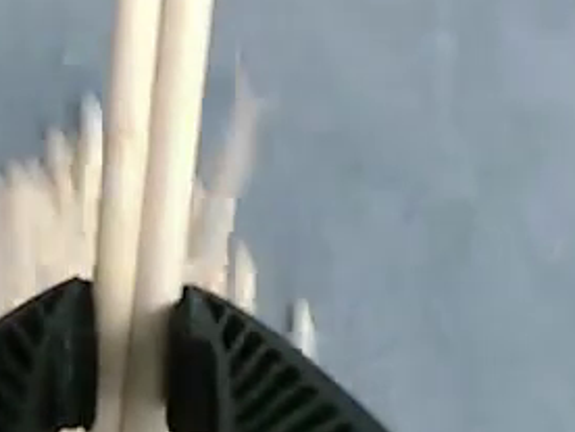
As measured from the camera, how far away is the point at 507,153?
33.2 centimetres

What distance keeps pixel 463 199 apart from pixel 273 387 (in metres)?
0.221

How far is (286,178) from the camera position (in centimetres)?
31.1

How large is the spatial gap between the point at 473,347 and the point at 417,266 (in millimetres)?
30

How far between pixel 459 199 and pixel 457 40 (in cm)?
6.0

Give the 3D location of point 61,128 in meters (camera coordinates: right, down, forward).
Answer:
(-0.073, -0.028, 0.299)

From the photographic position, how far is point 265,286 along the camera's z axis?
11.76 inches

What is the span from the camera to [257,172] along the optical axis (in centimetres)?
31.0

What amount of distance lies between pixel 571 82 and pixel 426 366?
0.119 meters

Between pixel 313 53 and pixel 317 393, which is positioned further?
pixel 313 53

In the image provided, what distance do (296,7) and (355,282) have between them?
10.0 centimetres

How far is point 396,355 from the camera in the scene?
0.302 meters

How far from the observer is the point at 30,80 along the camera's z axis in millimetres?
302

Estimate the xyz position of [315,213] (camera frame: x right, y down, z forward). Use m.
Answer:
(0.009, -0.001, 0.310)

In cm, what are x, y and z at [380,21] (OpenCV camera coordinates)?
(3.3, -6.9, 33.6)

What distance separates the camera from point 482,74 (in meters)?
0.339

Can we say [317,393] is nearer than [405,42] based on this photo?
Yes

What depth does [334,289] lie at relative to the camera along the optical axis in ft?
0.996

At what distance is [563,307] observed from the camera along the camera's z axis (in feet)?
1.046

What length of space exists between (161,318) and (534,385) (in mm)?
207
